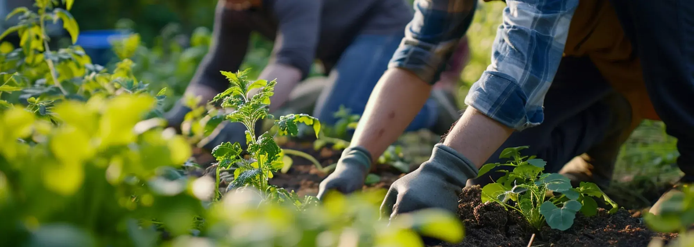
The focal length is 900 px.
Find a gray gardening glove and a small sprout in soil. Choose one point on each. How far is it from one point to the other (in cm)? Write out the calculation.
Gray gardening glove: at (430, 184), depth ≈ 150.9 cm
Small sprout in soil: at (540, 192), depth ≈ 154.2 cm
Gap in the image plane ≈ 19.3 cm
Depth gap = 154.2 - 150.9 = 3.3 cm
Distance = sqrt(gap in the image plane^2 + depth gap^2) = sqrt(19.3^2 + 3.3^2) = 19.6 cm
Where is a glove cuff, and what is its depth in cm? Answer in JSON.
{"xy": [453, 163], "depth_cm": 152.6}
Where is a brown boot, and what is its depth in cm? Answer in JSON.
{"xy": [603, 149], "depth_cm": 209.1}
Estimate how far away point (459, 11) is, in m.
1.799
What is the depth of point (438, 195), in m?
1.506
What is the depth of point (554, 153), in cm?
193.5
